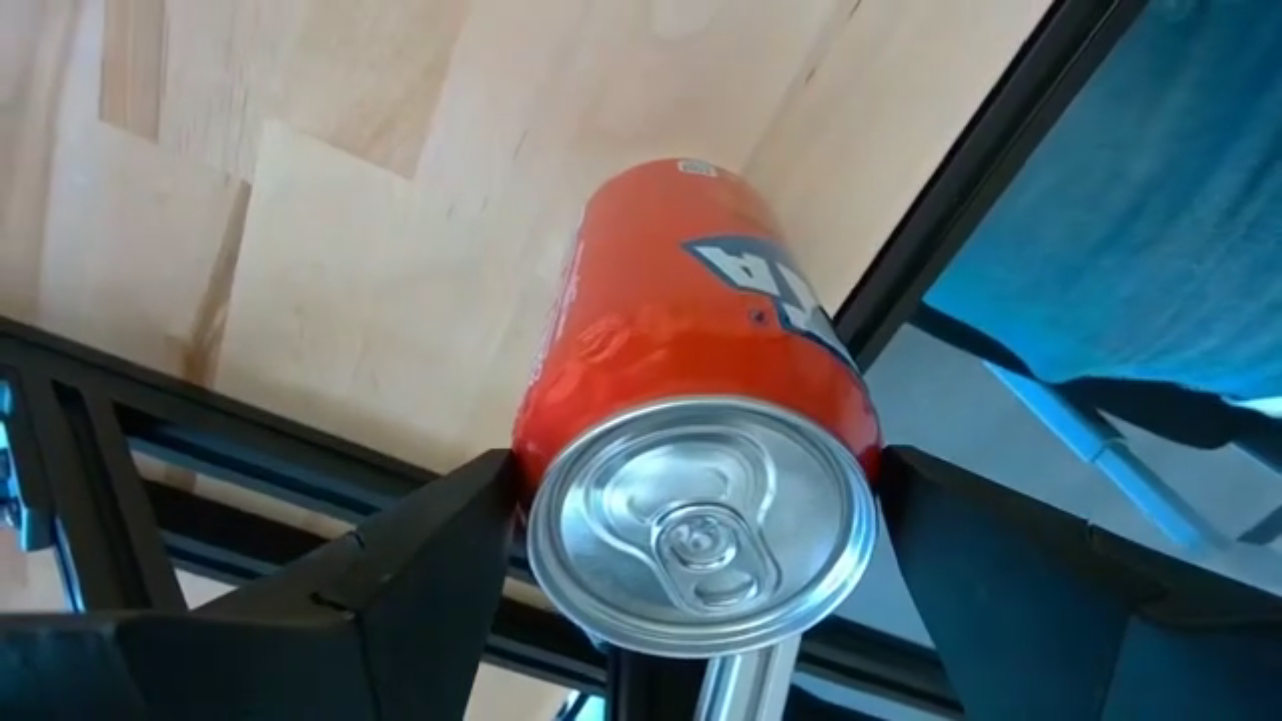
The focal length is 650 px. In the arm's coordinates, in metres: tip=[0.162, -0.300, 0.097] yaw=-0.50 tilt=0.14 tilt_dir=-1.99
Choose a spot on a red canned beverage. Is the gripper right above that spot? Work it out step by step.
Red canned beverage: at (690, 381)
Where the gripper would land: (705, 480)
Error right in the picture: about -0.004 m
Error up in the picture: about 0.023 m
Picture right, in the arm's axes = (cos(yaw), sin(yaw)) = (cos(-0.50), sin(-0.50)) = (0.878, -0.479)
Picture up, in the arm's axes = (-sin(yaw), cos(yaw)) = (0.479, 0.878)
Move = error right * picture right + error up * picture up = -0.004 * (0.878, -0.479) + 0.023 * (0.479, 0.878) = (0.008, 0.022) m
Target = tip + move = (0.162, -0.300) + (0.008, 0.022) = (0.170, -0.278) m
Length of the move = sqrt(0.008^2 + 0.022^2) = 0.023 m
Lined up (within 0.02 m)? 0.023 >= 0.02, so no
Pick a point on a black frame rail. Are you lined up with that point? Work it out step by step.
Black frame rail: at (942, 201)
Where the gripper would land: (705, 480)
Error right in the picture: about 0.083 m
Error up in the picture: about 0.020 m
Picture right, in the arm's axes = (cos(yaw), sin(yaw)) = (cos(-0.50), sin(-0.50)) = (0.878, -0.479)
Picture up, in the arm's axes = (-sin(yaw), cos(yaw)) = (0.479, 0.878)
Move = error right * picture right + error up * picture up = 0.083 * (0.878, -0.479) + 0.020 * (0.479, 0.878) = (0.082, -0.022) m
Target = tip + move = (0.162, -0.300) + (0.082, -0.022) = (0.244, -0.322) m
Length of the move = sqrt(0.082^2 + (-0.022)^2) = 0.085 m
Lined up (within 0.02 m)? 0.085 >= 0.02, so no
